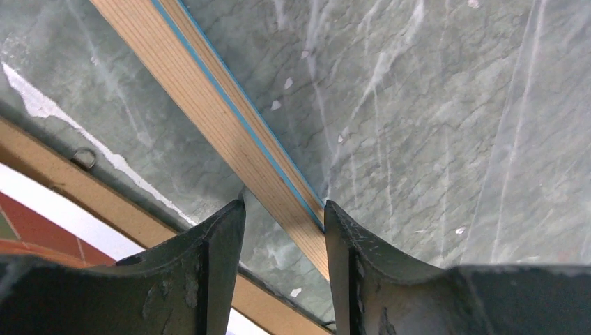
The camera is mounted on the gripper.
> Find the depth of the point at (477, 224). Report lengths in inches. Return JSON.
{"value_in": 7.5}
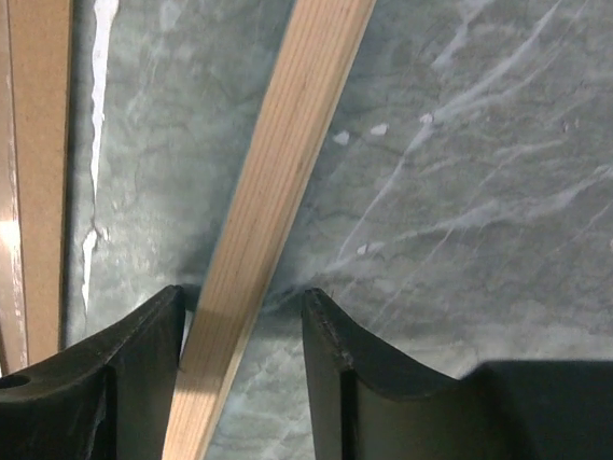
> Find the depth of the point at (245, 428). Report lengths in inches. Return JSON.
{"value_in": 6.7}
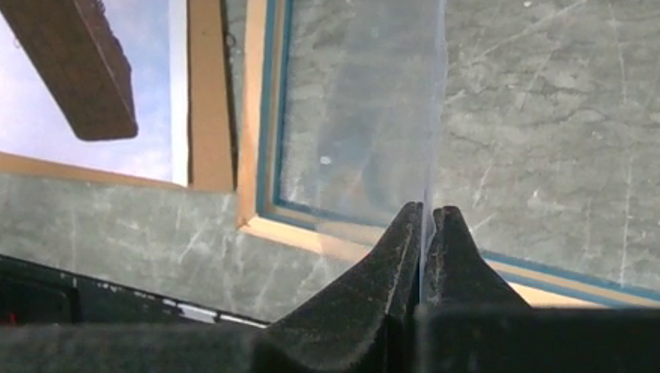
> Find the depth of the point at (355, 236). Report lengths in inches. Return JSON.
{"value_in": 18.1}
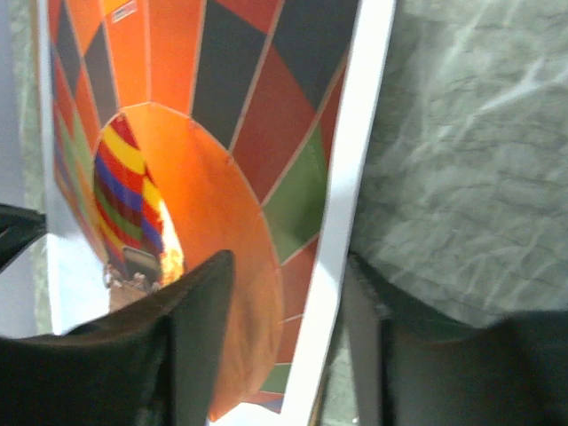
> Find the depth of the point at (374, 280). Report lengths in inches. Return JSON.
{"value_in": 4.2}
